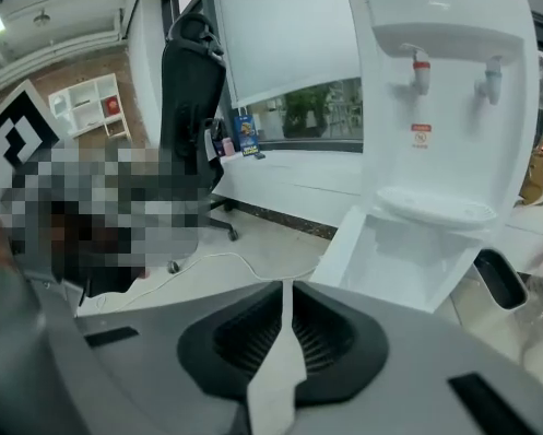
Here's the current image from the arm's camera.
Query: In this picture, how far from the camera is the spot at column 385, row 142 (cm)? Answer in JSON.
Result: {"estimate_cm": 23.3}
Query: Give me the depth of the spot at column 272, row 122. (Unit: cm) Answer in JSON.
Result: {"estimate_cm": 109.2}
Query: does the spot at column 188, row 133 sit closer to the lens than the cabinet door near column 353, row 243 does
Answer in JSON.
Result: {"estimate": false}
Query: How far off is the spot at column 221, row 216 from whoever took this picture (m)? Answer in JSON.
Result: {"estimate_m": 1.261}
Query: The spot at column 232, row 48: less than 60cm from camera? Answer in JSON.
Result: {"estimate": false}
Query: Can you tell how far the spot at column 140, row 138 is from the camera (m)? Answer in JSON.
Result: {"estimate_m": 2.103}
